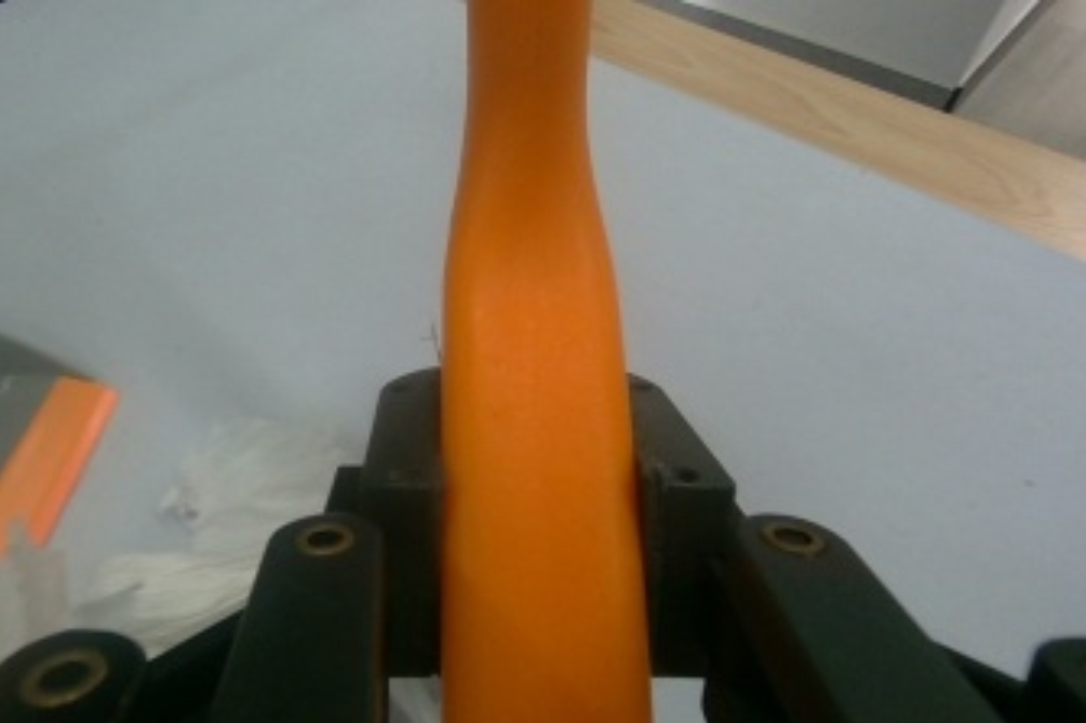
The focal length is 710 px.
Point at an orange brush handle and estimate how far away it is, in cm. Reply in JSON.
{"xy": [546, 650], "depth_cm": 7.2}
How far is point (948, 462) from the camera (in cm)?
18.7
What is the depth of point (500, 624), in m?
0.074
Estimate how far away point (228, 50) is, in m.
0.331
